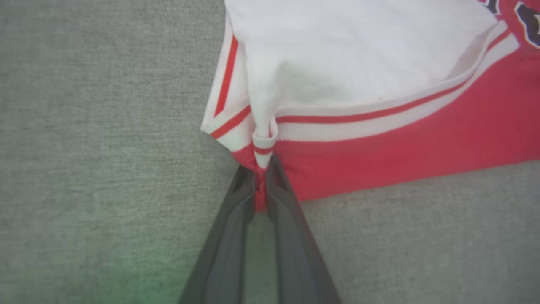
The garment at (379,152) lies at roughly 101 millimeters from the camera.
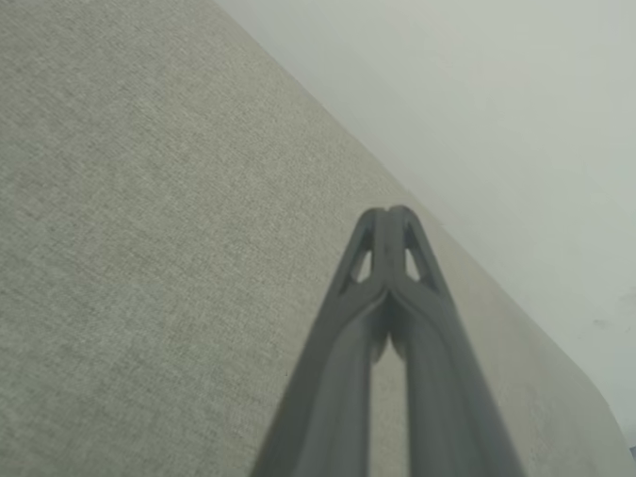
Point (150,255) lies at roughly 215 millimeters from the camera.
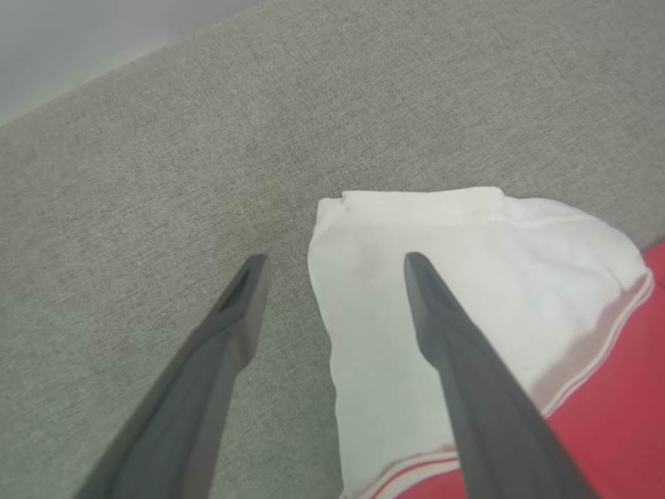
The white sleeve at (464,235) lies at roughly 164 millimeters from the camera.
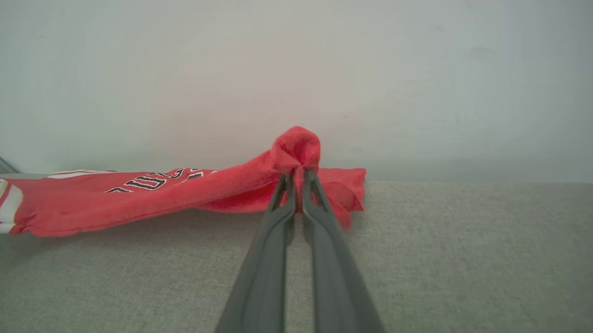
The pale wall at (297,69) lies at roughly 324 millimeters from the camera.
